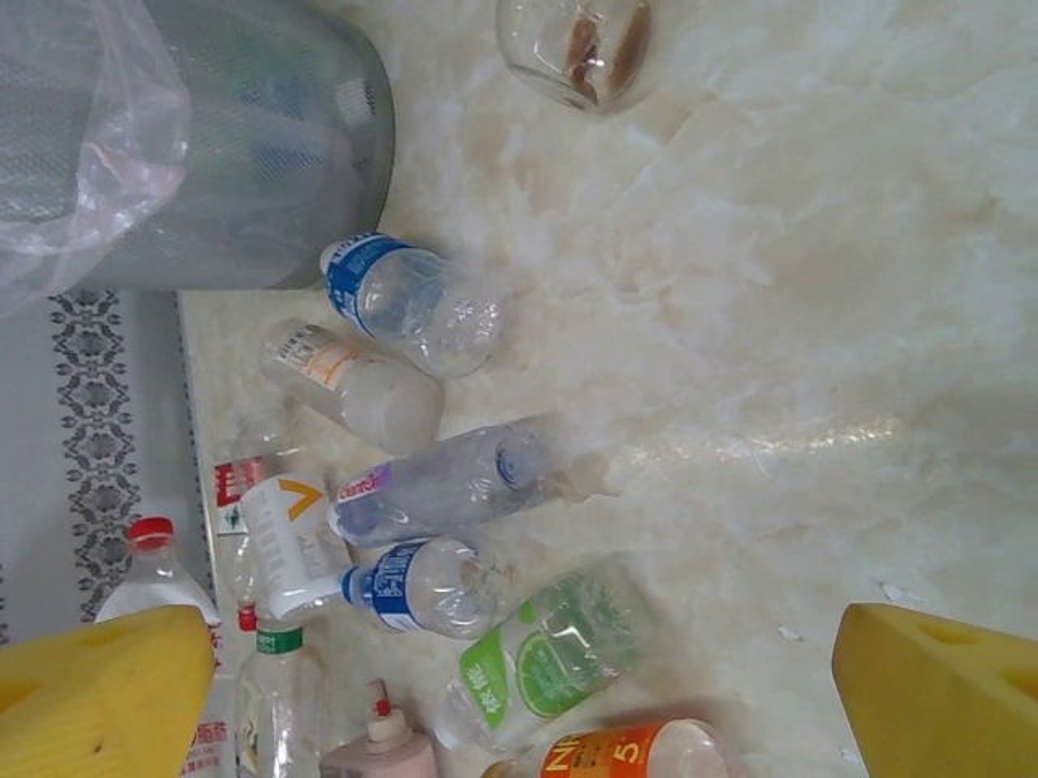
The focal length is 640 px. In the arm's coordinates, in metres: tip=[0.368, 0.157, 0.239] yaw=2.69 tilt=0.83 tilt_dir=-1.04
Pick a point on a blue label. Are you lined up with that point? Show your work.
Blue label: pixel (354, 258)
Spot straight below the gripper: (891, 468)
Gap right in the picture: about -0.284 m
Gap up in the picture: about 0.114 m
Picture right, in the arm's axes = (cos(yaw), sin(yaw)) = (cos(2.69), sin(2.69)) = (-0.900, 0.436)
Picture up, in the arm's axes = (-sin(yaw), cos(yaw)) = (-0.436, -0.900)
Move = gap right * picture right + gap up * picture up = -0.284 * (-0.900, 0.436) + 0.114 * (-0.436, -0.900) = (0.206, -0.226) m
New position = tip + move = (0.368, 0.157) + (0.206, -0.226) = (0.574, -0.069) m
Distance to move = sqrt(0.206^2 + (-0.226)^2) = 0.306 m
Lined up (within 0.02 m)? 0.306 >= 0.02, so no
